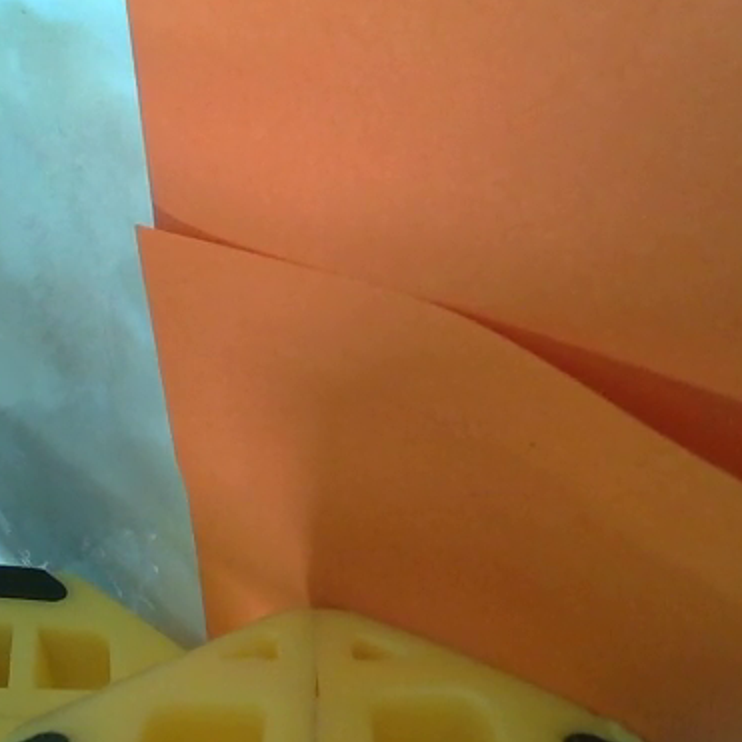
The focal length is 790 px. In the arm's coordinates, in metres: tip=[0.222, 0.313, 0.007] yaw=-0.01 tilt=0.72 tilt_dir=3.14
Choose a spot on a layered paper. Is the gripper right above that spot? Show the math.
Layered paper: pixel (539, 163)
Going straight down, the gripper lands at: (324, 646)
Gap right in the image: about 0.021 m
Gap up in the image: about 0.061 m
Image right, in the arm's axes = (cos(yaw), sin(yaw)) = (cos(-0.01), sin(-0.01)) = (1.000, -0.010)
Image up, in the arm's axes = (-sin(yaw), cos(yaw)) = (0.010, 1.000)
Move = gap right * image right + gap up * image up = 0.021 * (1.000, -0.010) + 0.061 * (0.010, 1.000) = (0.022, 0.061) m
Target = tip + move = (0.222, 0.313) + (0.022, 0.061) = (0.244, 0.374) m
Length of the move = sqrt(0.022^2 + 0.061^2) = 0.065 m
Lined up (within 0.02 m)? 0.065 >= 0.02, so no
